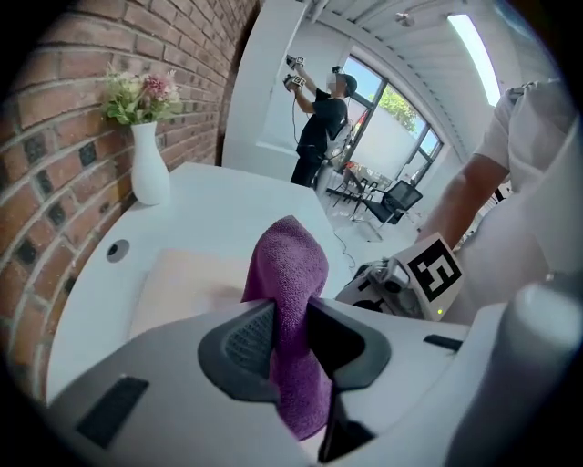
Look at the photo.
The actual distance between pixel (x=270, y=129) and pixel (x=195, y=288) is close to 240.8 cm.
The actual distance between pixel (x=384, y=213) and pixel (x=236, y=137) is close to 218.3 cm.
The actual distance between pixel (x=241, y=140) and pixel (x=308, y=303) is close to 117.9 cm.
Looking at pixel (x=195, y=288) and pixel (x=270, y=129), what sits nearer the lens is pixel (x=195, y=288).
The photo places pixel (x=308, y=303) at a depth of 9.1 cm.
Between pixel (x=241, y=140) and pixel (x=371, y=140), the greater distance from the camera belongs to pixel (x=371, y=140).
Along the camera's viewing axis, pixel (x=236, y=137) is 89.1 cm out.
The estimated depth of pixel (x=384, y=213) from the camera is 190.4 cm.
